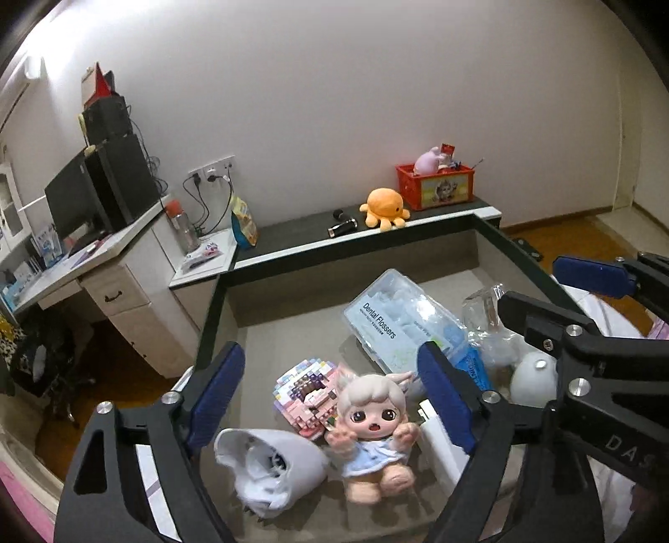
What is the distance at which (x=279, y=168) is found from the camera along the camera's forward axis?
1095 millimetres

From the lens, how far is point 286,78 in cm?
85.5

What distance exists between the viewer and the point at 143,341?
89.0 cm

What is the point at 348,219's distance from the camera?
1.05 meters

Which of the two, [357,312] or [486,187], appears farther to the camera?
[486,187]

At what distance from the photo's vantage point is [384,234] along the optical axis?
24.8 centimetres

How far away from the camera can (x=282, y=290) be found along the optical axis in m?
0.25

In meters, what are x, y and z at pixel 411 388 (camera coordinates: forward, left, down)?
(0.147, -0.053, 0.072)

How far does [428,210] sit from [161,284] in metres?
1.17

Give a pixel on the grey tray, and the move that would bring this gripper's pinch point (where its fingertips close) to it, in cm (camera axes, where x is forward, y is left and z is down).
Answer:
(268, 330), offset (11.5, 5.9, 2.0)

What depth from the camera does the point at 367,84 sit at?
90.8 centimetres

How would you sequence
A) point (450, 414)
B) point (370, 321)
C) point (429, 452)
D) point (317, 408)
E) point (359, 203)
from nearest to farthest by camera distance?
1. point (450, 414)
2. point (429, 452)
3. point (317, 408)
4. point (370, 321)
5. point (359, 203)

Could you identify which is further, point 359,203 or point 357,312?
point 359,203

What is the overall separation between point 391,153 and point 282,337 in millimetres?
1143

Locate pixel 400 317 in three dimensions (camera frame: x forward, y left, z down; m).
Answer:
(0.178, -0.052, 0.030)

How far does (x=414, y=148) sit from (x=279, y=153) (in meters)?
0.65

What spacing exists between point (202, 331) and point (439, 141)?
1.34 meters

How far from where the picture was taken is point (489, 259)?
231 mm
